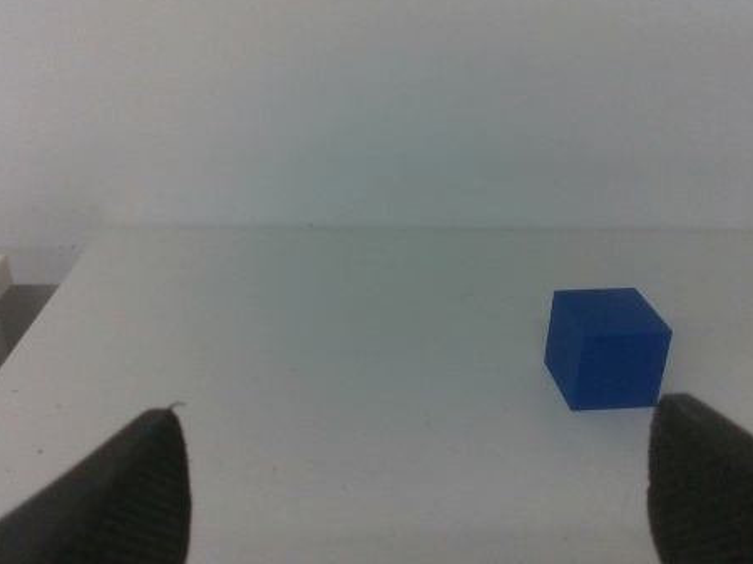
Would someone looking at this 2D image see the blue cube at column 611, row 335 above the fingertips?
Yes.

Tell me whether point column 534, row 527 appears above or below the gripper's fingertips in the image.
Point column 534, row 527 appears below the gripper's fingertips in the image.

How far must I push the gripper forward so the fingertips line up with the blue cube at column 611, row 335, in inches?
Something like 10.5 in.

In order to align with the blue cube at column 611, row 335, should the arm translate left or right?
Looks like right.

